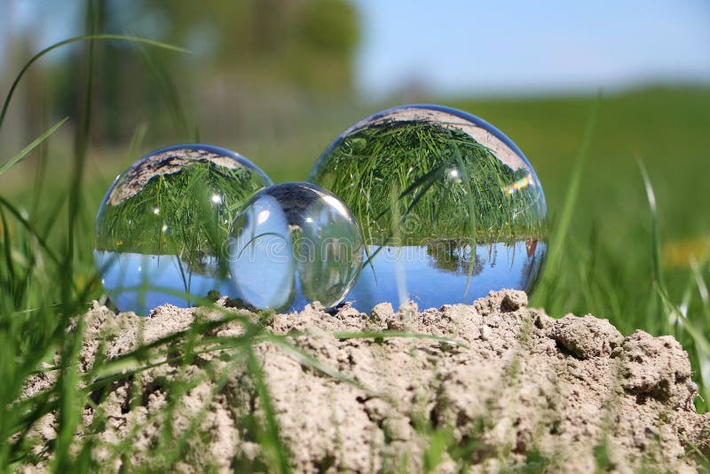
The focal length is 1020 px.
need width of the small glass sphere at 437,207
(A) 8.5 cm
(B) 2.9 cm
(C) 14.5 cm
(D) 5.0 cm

(A)

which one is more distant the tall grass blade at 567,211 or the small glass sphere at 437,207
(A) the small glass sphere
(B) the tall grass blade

(B)

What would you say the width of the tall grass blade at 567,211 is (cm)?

0.5 cm

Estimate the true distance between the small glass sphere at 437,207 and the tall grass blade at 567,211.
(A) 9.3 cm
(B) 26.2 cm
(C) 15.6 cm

(A)

